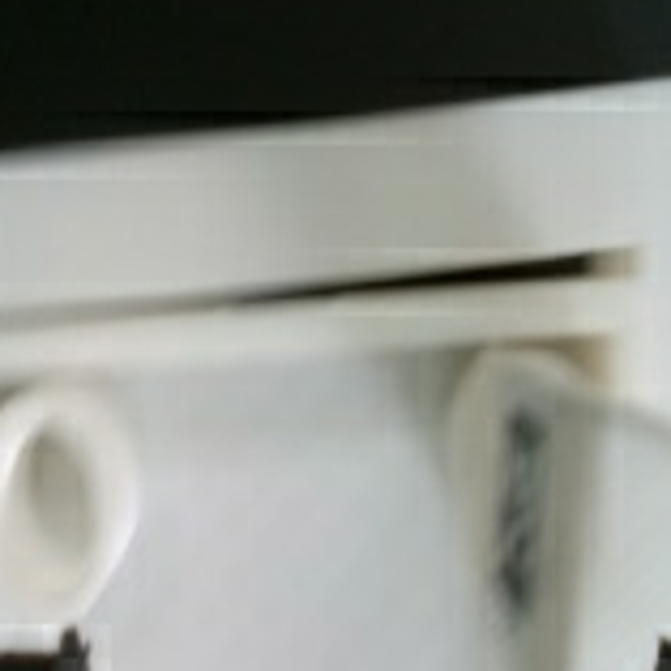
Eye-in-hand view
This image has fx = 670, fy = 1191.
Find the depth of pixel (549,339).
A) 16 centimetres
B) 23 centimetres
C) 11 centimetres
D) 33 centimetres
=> A
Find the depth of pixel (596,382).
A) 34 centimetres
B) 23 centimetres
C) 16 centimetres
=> C
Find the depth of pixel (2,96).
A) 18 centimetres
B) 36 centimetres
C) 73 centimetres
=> A
